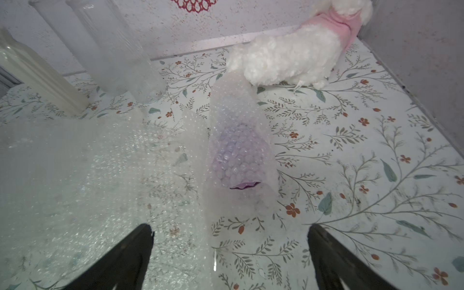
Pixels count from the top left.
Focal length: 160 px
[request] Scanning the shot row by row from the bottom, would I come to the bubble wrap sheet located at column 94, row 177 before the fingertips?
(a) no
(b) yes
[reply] (a) no
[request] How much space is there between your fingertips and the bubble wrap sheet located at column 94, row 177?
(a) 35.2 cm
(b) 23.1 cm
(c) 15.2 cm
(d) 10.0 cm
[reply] (a) 35.2 cm
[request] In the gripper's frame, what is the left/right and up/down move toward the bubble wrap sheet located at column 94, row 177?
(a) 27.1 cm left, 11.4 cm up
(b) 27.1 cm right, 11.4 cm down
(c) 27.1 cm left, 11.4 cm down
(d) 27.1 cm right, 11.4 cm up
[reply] (c) 27.1 cm left, 11.4 cm down
